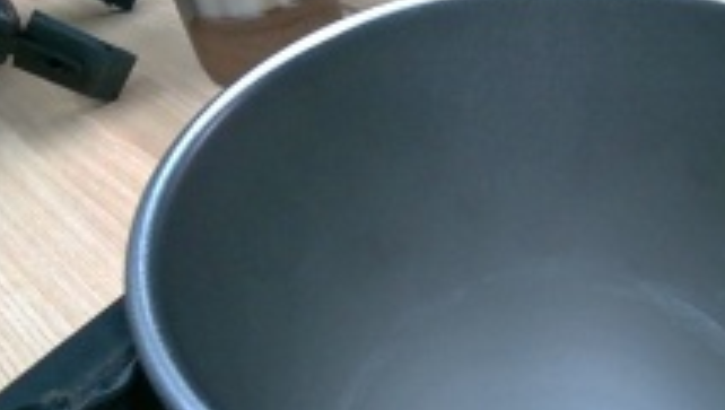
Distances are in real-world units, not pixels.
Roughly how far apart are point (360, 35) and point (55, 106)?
0.289 metres

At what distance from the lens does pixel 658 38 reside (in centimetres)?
8.6

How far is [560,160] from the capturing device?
9.9 centimetres

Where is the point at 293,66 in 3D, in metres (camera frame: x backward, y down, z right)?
(-0.088, -0.016, -0.007)

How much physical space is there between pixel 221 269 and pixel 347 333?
2.4cm

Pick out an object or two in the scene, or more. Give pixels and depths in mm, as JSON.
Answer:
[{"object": "cup", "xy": [570, 330], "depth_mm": 115}]

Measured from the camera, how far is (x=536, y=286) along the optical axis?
0.112 m

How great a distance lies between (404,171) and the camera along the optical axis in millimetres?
99

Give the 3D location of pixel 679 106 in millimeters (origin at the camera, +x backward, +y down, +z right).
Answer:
(-88, -12, 39)

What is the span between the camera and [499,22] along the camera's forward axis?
91mm

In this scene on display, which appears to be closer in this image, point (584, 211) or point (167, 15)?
point (584, 211)

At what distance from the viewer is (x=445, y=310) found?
0.112m

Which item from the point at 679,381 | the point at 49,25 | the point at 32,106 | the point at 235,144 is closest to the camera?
the point at 235,144

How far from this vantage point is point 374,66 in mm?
92

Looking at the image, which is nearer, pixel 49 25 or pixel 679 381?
pixel 679 381

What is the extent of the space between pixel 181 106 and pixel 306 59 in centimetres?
24.9

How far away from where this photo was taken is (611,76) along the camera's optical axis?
0.091 m
